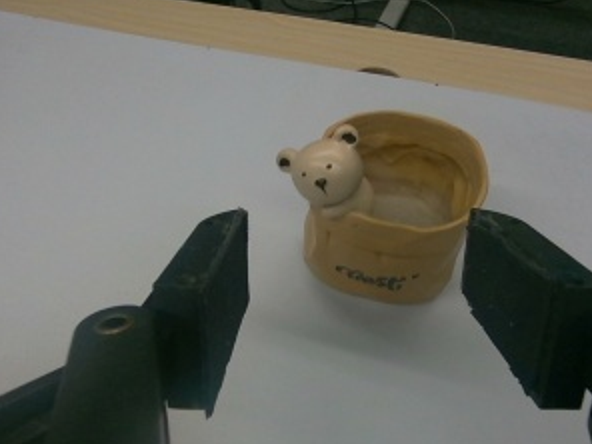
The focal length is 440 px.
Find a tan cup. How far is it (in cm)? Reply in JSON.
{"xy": [381, 255], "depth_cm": 18.8}
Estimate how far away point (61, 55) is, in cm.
39.1
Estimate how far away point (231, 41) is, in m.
0.418
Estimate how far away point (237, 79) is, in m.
0.353
